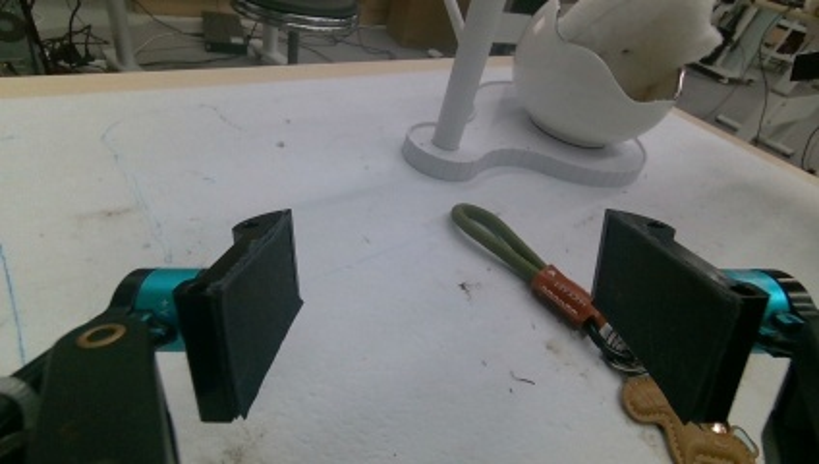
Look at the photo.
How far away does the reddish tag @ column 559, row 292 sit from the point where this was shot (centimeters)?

21.3

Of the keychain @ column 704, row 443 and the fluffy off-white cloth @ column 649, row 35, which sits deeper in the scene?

fluffy off-white cloth

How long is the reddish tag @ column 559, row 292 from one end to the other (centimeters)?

3.8

